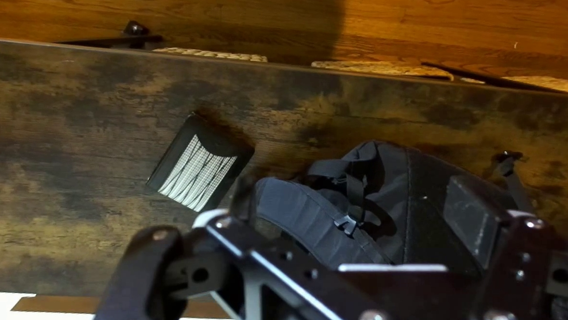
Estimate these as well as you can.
camera range to pixel (441, 295): 8.6 centimetres
deeper of pixel (161, 19) and pixel (357, 66): pixel (161, 19)
farther object (pixel (24, 78) | pixel (342, 173)): pixel (24, 78)
pixel (259, 29) z distance from camera: 113.6 centimetres
pixel (435, 130) distance from pixel (259, 29): 82.4 centimetres
pixel (435, 130) z distance from camera: 45.7 centimetres
real distance pixel (342, 173) to pixel (24, 78): 37.9 centimetres
